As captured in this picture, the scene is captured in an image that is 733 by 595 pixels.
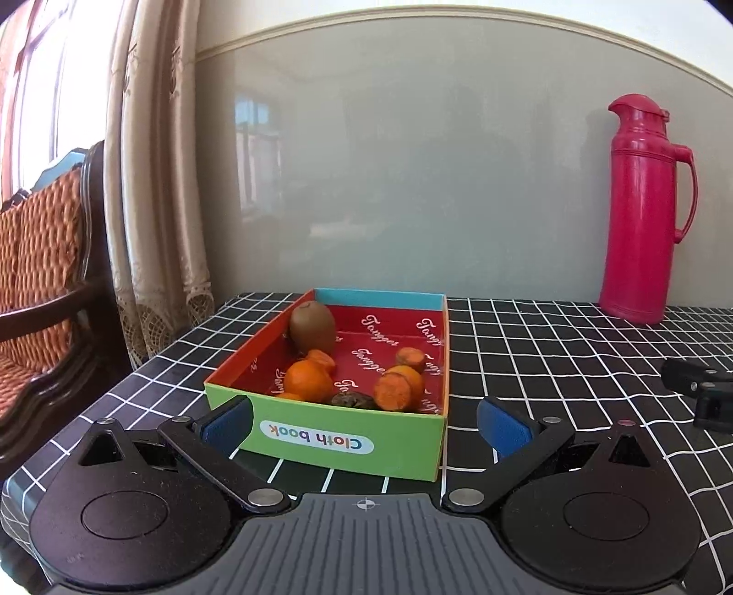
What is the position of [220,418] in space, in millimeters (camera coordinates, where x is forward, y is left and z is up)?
(102, 48, -34)

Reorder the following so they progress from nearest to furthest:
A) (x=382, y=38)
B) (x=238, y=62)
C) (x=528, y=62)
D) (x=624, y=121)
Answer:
(x=624, y=121) → (x=528, y=62) → (x=382, y=38) → (x=238, y=62)

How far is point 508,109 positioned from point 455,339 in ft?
1.350

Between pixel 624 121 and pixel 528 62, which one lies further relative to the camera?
pixel 528 62

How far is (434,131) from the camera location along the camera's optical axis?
20.33 inches

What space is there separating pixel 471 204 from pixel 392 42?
1.102ft

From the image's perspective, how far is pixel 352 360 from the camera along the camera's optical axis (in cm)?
36.7

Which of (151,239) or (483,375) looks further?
(151,239)

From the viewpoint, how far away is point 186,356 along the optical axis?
38.0 centimetres

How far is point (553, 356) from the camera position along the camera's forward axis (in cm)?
36.1

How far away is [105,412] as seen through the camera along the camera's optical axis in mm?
259

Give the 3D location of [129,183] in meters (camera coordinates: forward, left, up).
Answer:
(0.478, 0.431, 0.240)

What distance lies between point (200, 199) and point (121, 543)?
2.412 feet

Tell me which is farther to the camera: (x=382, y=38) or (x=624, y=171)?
(x=382, y=38)

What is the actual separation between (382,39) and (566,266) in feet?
1.757

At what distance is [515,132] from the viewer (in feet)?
1.594

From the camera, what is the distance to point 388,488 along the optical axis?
0.203m

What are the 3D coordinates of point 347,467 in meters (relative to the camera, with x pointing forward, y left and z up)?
(0.216, 0.013, -0.103)

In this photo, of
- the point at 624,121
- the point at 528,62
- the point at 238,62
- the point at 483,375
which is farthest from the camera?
the point at 238,62

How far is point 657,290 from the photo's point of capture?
0.408 metres

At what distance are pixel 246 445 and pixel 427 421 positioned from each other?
0.136 metres

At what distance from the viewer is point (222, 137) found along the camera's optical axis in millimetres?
586

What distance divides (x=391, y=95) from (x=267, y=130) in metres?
0.241
